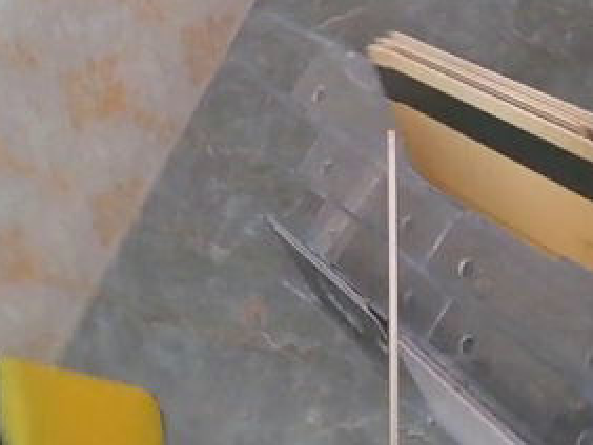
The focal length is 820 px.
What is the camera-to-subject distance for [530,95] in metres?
0.185

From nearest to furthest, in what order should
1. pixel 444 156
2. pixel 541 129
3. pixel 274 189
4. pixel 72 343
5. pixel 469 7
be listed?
pixel 541 129, pixel 444 156, pixel 469 7, pixel 274 189, pixel 72 343

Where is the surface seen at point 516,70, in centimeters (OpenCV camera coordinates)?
(9.7, -6.7, 35.5)

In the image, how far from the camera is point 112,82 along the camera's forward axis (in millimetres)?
615

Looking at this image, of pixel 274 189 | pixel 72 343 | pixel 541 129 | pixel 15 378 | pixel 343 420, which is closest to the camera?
pixel 15 378

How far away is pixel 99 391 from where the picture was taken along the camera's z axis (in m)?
0.173

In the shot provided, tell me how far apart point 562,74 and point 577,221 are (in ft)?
0.535

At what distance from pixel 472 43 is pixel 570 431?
194mm

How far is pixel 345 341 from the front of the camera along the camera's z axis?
375 millimetres

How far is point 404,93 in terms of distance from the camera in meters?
0.234

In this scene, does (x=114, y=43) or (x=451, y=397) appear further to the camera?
(x=114, y=43)

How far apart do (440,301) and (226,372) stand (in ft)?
0.478

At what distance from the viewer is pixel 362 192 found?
1.314 ft

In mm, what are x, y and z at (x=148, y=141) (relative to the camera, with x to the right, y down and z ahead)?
(-109, -60, 641)

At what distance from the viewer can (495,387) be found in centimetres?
29.8

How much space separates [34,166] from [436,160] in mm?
433

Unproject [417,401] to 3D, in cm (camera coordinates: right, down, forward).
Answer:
(5.0, 7.3, 32.9)

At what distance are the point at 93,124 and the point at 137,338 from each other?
0.600 ft

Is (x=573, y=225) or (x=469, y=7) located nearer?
(x=573, y=225)

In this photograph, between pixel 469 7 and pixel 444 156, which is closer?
pixel 444 156

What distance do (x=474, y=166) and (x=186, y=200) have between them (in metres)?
0.330

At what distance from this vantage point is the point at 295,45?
1.640ft

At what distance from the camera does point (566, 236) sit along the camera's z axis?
19.8cm
